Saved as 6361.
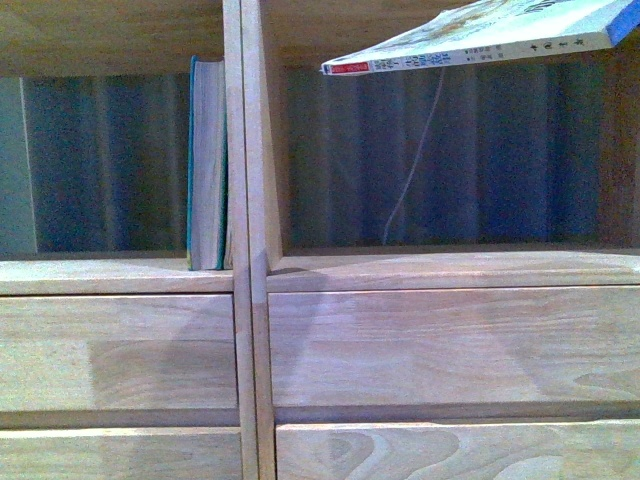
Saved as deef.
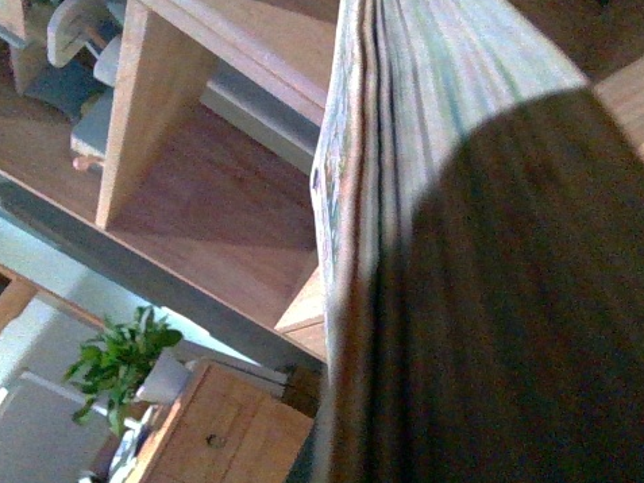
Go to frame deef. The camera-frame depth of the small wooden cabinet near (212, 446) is 1692 millimeters.
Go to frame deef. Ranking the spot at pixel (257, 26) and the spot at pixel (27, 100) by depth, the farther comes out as the spot at pixel (27, 100).
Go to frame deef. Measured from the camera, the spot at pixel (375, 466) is 66 millimeters away.
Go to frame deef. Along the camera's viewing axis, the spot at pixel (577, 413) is 72 millimeters out.
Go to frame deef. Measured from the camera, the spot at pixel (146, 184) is 963 millimeters away.
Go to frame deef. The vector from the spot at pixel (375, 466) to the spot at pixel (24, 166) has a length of 967 millimeters.
